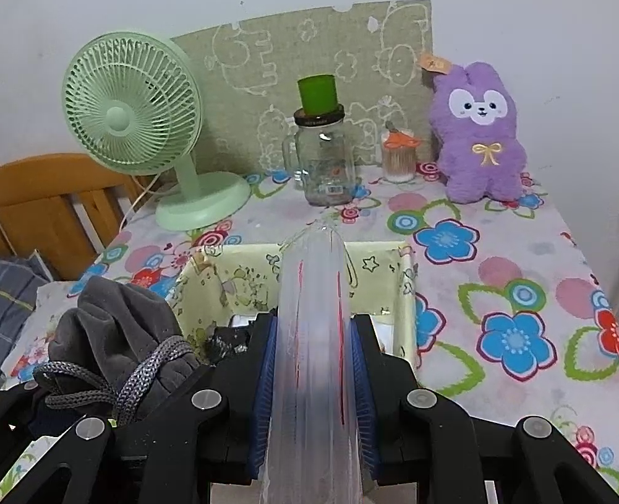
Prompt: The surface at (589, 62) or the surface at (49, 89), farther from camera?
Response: the surface at (49, 89)

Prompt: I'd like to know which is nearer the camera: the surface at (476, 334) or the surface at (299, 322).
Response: the surface at (299, 322)

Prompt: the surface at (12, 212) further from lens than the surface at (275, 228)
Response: yes

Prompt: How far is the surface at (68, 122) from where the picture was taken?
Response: approx. 18.1 inches

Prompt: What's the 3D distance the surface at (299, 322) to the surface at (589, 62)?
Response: approx. 27.4 inches

